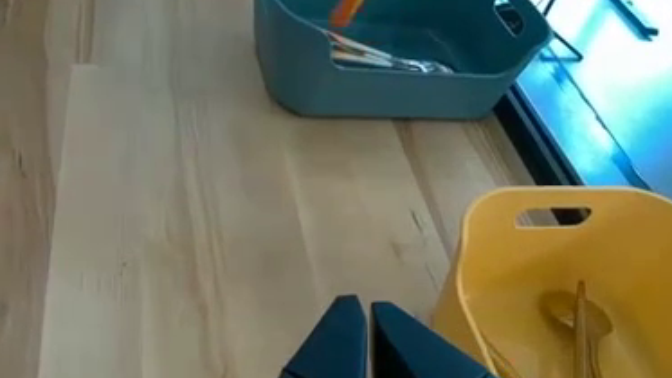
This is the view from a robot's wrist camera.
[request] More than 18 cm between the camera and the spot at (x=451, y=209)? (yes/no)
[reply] yes
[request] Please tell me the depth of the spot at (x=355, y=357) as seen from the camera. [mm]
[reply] ~77 mm
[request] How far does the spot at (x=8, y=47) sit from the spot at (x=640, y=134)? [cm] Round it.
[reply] ~226 cm
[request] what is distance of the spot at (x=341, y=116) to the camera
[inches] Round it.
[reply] ~16 in
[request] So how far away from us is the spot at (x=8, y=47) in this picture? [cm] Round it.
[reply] ~39 cm
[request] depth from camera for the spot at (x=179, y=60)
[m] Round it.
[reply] ~0.43 m
